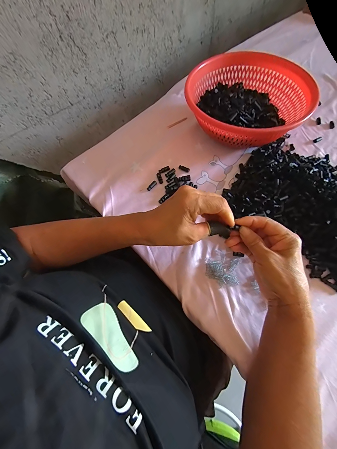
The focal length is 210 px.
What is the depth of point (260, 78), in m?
0.42
